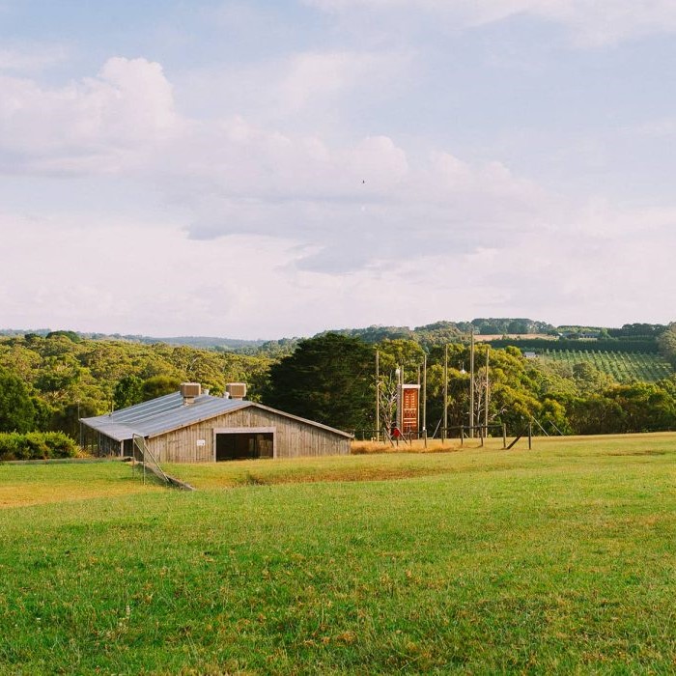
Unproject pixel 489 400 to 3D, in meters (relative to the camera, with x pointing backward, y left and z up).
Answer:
(-78.69, -14.97, -6.17)

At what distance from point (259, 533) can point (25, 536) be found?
14.4 ft

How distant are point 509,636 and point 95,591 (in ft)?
17.4

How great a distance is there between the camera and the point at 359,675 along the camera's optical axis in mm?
7094

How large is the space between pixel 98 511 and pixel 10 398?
158ft

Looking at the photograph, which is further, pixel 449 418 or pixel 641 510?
pixel 449 418

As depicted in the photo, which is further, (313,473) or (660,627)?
(313,473)

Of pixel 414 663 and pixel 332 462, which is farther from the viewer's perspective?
pixel 332 462

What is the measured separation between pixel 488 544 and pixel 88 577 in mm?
5989

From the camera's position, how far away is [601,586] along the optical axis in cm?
937

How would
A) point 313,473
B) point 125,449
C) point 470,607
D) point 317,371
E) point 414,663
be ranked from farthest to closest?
point 317,371, point 125,449, point 313,473, point 470,607, point 414,663

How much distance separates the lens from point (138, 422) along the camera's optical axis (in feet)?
169

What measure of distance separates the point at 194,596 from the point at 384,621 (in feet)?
8.48

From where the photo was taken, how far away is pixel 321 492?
71.2 feet

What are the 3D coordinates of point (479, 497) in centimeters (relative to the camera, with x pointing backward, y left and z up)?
(-1861, -331, -374)

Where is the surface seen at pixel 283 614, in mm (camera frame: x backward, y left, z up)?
(-8852, 608, -3083)

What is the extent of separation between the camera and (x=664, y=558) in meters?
11.0

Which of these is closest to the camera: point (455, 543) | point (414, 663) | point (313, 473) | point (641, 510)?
point (414, 663)

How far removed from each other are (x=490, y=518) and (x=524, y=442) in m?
35.0

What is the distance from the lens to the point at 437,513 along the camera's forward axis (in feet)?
52.3

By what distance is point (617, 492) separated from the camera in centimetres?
1903

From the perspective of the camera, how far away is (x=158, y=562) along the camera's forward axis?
11.7 meters

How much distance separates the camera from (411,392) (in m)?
57.8
